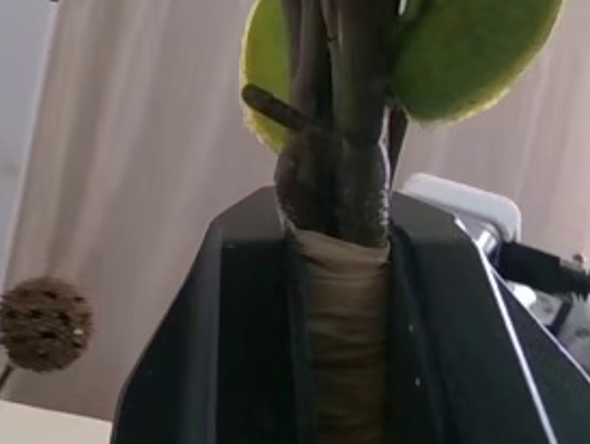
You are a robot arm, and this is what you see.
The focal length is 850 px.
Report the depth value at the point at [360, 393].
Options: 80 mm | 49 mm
80 mm
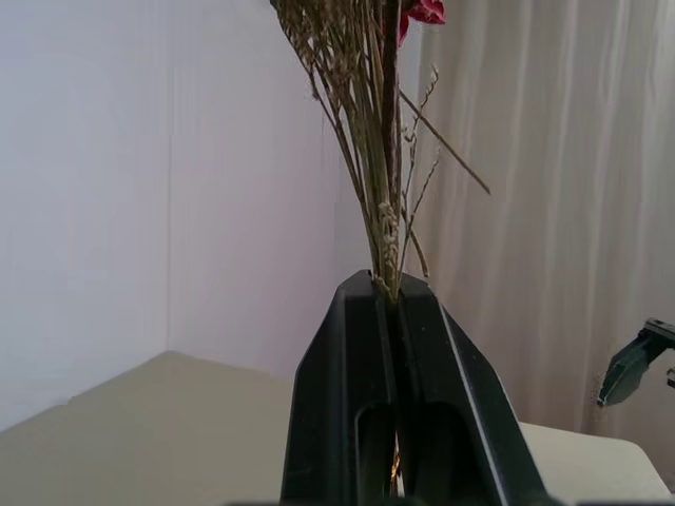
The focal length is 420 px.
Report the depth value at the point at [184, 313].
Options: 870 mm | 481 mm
870 mm
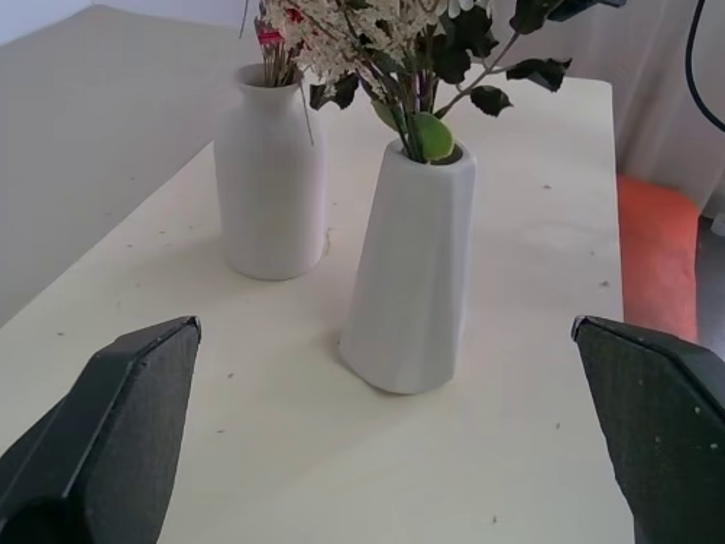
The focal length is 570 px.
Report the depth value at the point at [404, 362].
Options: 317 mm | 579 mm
317 mm
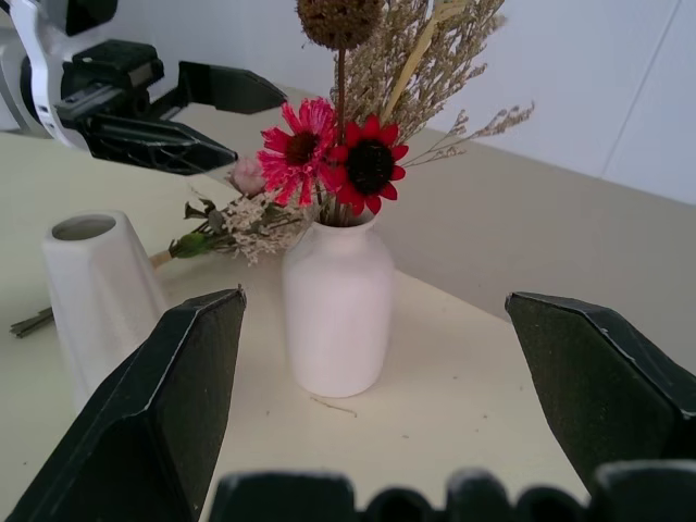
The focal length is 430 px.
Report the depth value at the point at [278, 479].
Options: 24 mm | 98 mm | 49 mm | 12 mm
49 mm
